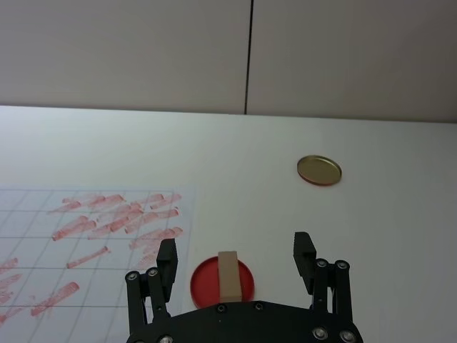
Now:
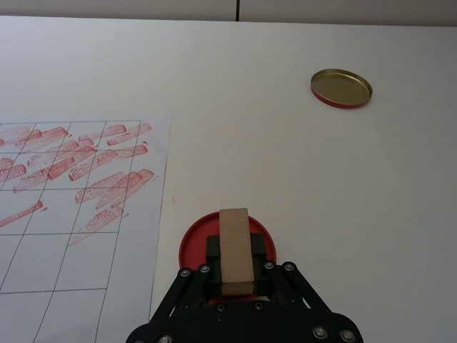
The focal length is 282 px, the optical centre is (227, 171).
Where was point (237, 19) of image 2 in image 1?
[245, 112]
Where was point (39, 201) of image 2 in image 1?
[105, 246]
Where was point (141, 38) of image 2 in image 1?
[174, 128]
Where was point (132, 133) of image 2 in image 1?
[167, 201]
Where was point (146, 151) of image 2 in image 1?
[177, 214]
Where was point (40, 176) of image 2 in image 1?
[105, 229]
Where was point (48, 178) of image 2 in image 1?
[110, 231]
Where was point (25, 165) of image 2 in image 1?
[95, 221]
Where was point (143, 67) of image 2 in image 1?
[176, 151]
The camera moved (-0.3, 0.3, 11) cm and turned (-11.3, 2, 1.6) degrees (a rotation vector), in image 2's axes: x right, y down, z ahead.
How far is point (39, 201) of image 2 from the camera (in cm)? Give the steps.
Match in image 1: (105, 246)
Lens distortion: small
Corrected for the turn = (105, 246) rotated by (11.3, -2, -1.6) degrees = (99, 193)
Shift in x = 99 − 39 = 60 px
Pixels from centre = 99 − 227 = -128 px
Depth = (focal length × move right − pixels from centre × move ahead) / shift = (282 × (-0.3) − (-128) × 11) / 60 = (-84.6 − (-1408)) / 60 = 1323.4 / 60 = 22.1 cm
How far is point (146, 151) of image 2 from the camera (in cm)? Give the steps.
Match in image 1: (177, 214)
Lens distortion: small
Corrected for the turn = (177, 214) rotated by (11.3, -2, -1.6) degrees = (168, 160)
Shift in x = 168 − 146 = 22 px
Pixels from centre = 168 − 227 = -59 px
Depth = (focal length × move right − pixels from centre × move ahead) / shift = (282 × (-0.3) − (-59) × 11) / 22 = (-84.6 − (-649)) / 22 = 564.4 / 22 = 25.7 cm
